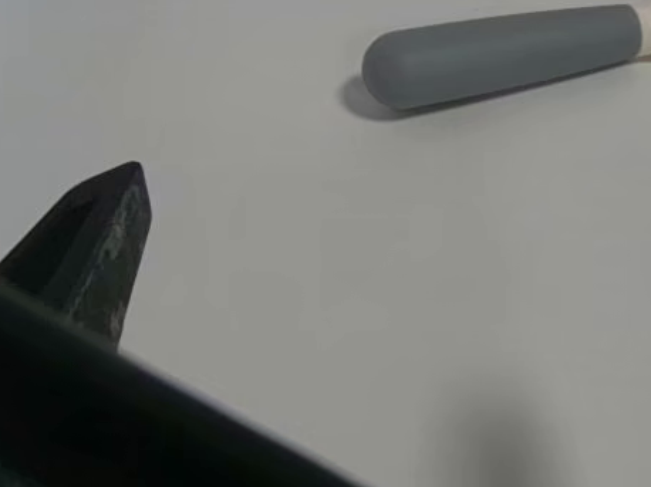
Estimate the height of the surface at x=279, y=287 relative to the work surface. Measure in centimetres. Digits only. 0.0
